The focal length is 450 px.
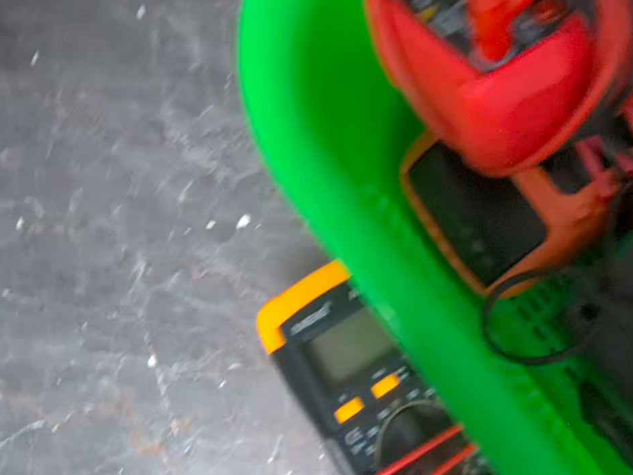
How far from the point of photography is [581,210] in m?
0.157

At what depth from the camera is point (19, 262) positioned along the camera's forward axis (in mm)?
258

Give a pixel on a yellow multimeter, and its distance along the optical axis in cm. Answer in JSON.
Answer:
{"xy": [354, 367], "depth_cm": 18.1}

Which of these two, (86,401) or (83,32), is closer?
(86,401)

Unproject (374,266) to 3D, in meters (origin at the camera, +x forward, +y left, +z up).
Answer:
(0.127, -0.017, -0.008)

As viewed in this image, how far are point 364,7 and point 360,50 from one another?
12mm

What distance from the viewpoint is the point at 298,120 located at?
13.8 cm

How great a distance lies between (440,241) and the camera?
0.608 ft

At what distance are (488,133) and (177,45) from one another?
0.182m

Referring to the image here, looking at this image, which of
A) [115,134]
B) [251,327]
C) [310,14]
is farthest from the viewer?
[115,134]

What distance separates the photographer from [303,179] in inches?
5.30

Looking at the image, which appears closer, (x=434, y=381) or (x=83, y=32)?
(x=434, y=381)

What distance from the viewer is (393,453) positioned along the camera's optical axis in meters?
0.167

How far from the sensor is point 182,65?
0.842 ft

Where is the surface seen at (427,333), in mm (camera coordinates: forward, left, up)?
(120, -31, -25)

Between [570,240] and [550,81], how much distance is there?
6.4 cm

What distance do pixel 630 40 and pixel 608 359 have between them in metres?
0.091

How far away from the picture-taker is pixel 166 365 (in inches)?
9.29
